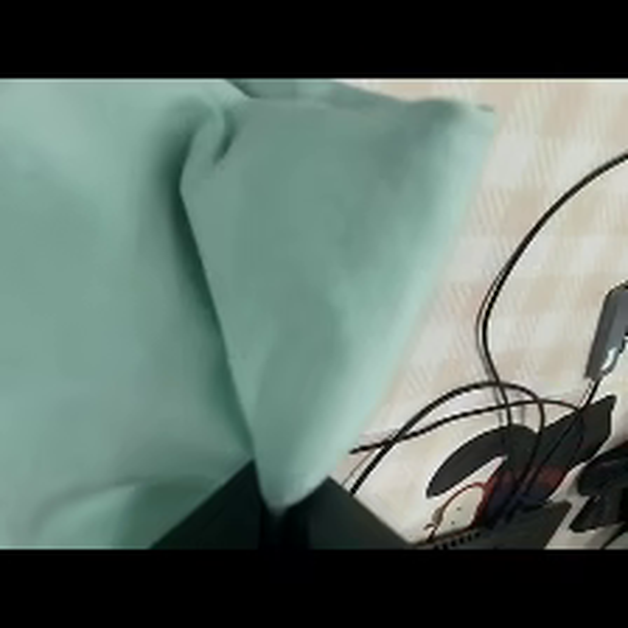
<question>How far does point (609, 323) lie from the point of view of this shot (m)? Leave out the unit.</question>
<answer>0.648</answer>
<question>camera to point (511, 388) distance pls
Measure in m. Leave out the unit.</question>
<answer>0.629</answer>
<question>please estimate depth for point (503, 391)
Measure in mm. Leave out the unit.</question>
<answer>624</answer>
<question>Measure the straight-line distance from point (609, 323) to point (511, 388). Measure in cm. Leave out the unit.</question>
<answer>12.4</answer>
